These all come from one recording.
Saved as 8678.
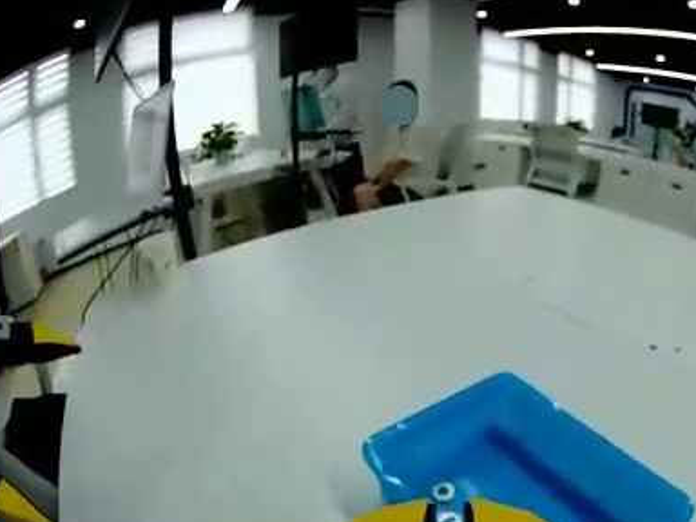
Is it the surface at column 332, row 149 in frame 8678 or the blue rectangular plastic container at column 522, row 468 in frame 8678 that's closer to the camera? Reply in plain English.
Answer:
Between the surface at column 332, row 149 in frame 8678 and the blue rectangular plastic container at column 522, row 468 in frame 8678, the one that comes first in depth is the blue rectangular plastic container at column 522, row 468 in frame 8678.
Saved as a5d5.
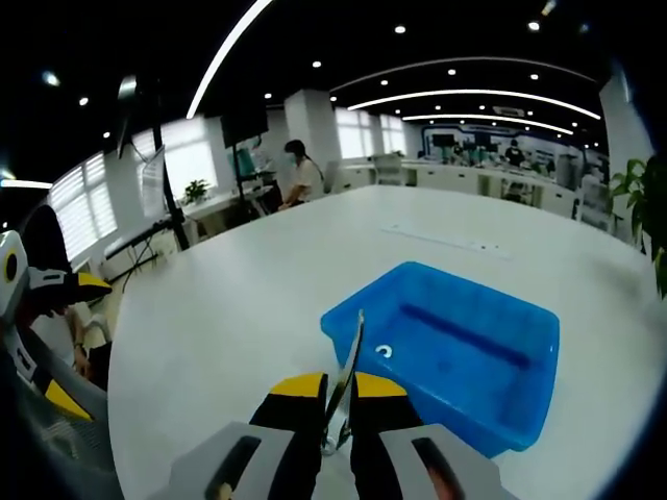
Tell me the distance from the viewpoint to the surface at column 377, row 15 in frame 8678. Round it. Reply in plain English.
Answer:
Along the camera's viewing axis, the surface at column 377, row 15 in frame 8678 is 4.2 m out.
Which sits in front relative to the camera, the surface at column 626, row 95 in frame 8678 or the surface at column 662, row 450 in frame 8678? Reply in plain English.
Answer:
Weighing the surface at column 626, row 95 in frame 8678 against the surface at column 662, row 450 in frame 8678 for camera distance, the nearer is the surface at column 662, row 450 in frame 8678.
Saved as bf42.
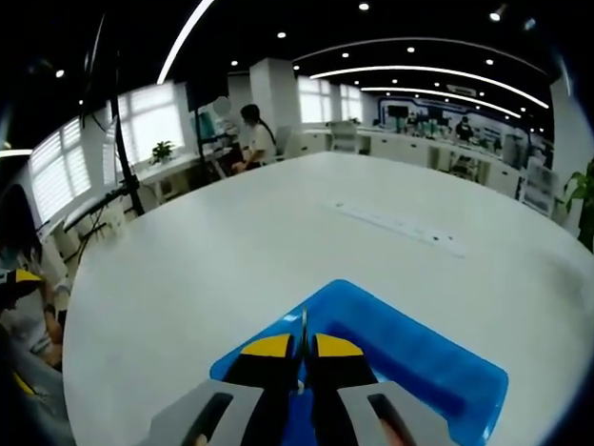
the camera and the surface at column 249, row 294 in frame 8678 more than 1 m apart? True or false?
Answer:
false
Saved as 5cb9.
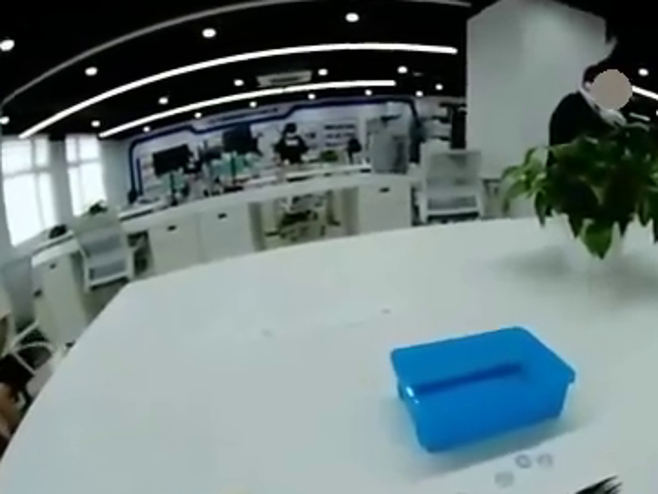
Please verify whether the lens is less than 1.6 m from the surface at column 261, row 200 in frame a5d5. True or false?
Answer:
false
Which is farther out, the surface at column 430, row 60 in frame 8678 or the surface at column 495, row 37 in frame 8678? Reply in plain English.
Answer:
Comparing the surface at column 430, row 60 in frame 8678 with the surface at column 495, row 37 in frame 8678, the object at greater depth is the surface at column 495, row 37 in frame 8678.
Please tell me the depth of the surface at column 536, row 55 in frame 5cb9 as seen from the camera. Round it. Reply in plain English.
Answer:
Relative to the camera, the surface at column 536, row 55 in frame 5cb9 sits at a depth of 2.6 m.
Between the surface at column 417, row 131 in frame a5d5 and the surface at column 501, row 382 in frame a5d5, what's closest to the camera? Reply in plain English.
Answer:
Measured from the camera, the closer of the surface at column 417, row 131 in frame a5d5 and the surface at column 501, row 382 in frame a5d5 is the surface at column 501, row 382 in frame a5d5.
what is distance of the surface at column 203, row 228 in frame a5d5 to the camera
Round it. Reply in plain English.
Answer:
The camera sees the surface at column 203, row 228 in frame a5d5 at a depth of 3.2 m.
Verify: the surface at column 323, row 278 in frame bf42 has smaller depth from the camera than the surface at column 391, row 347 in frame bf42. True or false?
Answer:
false
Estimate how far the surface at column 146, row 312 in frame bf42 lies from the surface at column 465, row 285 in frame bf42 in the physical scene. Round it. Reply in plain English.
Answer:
From the surface at column 465, row 285 in frame bf42 to the surface at column 146, row 312 in frame bf42 it is 0.4 m.
